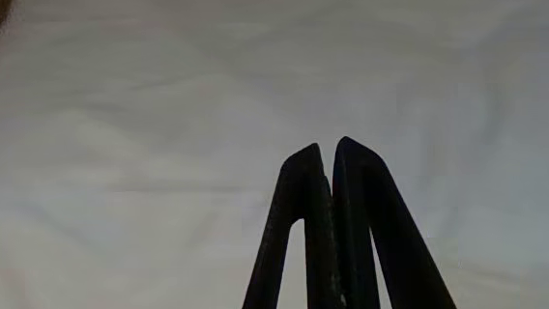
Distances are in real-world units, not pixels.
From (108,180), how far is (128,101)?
5.5cm

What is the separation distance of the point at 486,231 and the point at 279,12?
0.220 metres

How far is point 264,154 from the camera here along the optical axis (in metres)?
0.373

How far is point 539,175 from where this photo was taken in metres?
0.359

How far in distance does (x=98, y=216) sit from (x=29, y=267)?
2.42 inches

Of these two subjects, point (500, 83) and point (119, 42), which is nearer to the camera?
point (500, 83)

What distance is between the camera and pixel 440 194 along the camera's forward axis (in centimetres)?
35.8

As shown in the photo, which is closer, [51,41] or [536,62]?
[536,62]

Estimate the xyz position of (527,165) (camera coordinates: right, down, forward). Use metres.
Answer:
(0.147, 0.007, 0.363)

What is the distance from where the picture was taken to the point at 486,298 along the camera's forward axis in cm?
36.4

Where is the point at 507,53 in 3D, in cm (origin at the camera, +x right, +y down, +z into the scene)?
(15.7, -6.7, 42.5)

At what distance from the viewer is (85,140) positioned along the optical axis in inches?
15.49

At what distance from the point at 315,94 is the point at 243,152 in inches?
2.43

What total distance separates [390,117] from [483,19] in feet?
0.422

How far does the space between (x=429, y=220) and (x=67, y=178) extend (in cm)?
21.8

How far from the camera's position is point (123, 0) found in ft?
1.598

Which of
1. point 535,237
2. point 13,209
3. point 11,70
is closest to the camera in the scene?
point 535,237

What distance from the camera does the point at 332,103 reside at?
392 mm

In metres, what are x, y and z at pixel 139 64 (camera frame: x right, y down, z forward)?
(-0.090, -0.060, 0.427)

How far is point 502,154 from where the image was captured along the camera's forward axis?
1.205 feet

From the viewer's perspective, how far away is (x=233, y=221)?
36.8 centimetres

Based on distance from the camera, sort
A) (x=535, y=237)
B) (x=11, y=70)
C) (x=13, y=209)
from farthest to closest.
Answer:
(x=11, y=70), (x=13, y=209), (x=535, y=237)
